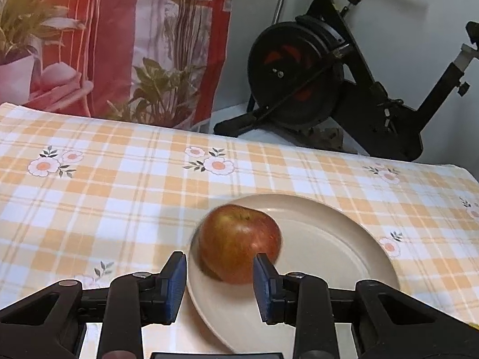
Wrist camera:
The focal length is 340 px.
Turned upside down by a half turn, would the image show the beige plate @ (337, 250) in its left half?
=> yes
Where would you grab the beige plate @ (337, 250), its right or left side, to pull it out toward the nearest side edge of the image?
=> right
